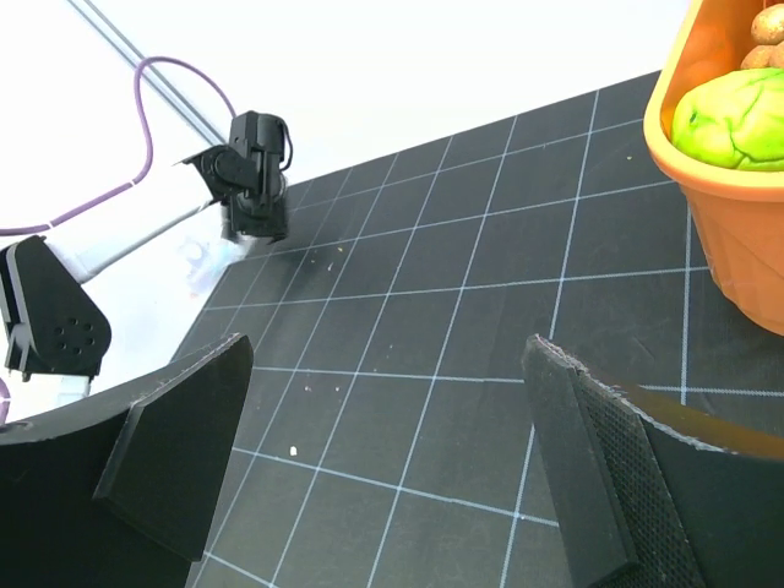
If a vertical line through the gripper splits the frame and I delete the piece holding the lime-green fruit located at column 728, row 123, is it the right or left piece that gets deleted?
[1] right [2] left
[1]
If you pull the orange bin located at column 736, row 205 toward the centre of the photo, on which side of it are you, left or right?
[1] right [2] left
[2]
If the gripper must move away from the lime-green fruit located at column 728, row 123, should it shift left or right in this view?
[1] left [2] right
[1]
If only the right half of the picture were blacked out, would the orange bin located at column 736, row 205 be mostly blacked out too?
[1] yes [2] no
[1]
